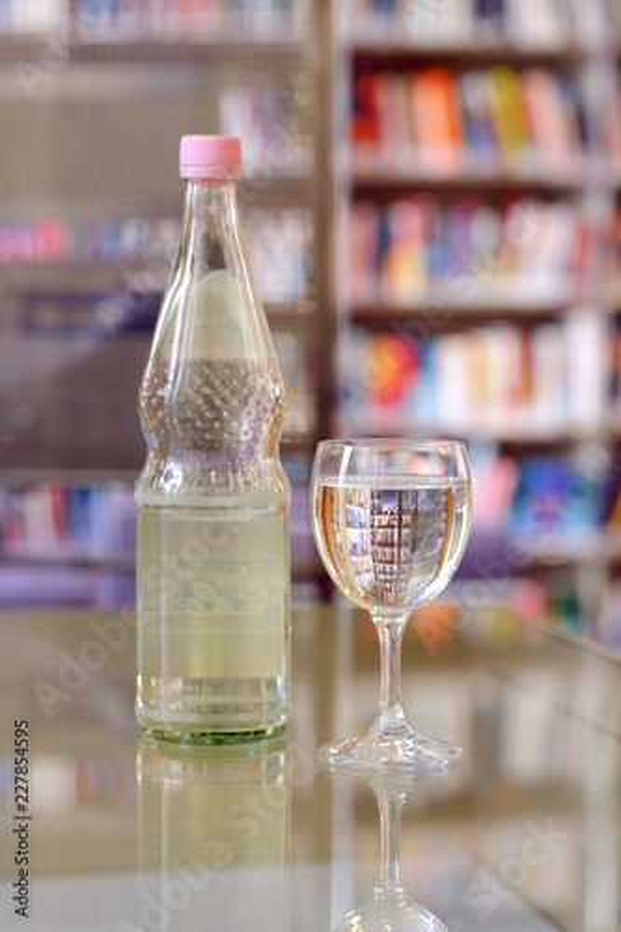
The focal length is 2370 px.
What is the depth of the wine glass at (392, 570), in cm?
121.6
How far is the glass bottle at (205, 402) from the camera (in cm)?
128.5
